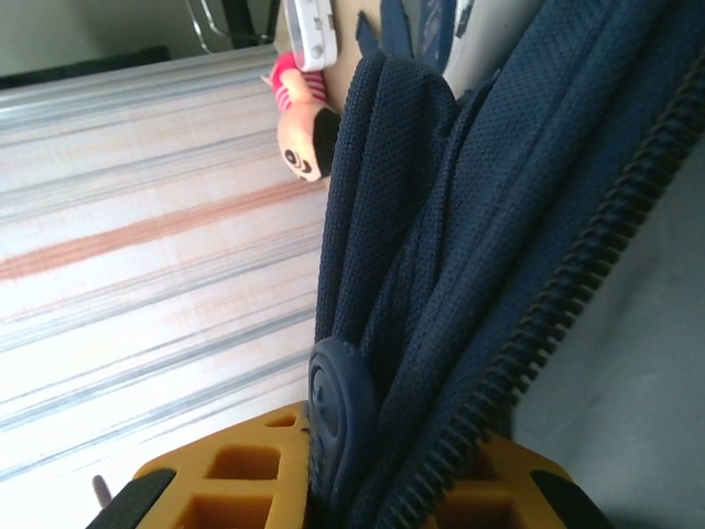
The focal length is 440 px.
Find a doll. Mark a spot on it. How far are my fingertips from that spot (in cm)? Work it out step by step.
Where the fingertips would meet: at (353, 418), depth ≈ 9.4 cm
Doll: at (306, 131), depth ≈ 54.6 cm
Ahead = object depth - fingertip depth = 54.6 - 9.4 = 45.2 cm
Right of the fingertips ≈ -5.5 cm
Down from the fingertips ≈ -19.8 cm
Straight-line distance = √(ahead² + right² + down²) = √(45.2² + (-5.5)² + (-19.8)²) = 49.7 cm
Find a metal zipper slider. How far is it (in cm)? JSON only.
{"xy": [342, 390], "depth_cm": 5.8}
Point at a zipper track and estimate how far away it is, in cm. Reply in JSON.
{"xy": [662, 153], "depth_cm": 4.6}
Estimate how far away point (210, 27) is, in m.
2.64
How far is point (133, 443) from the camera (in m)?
0.69
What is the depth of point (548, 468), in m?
0.06
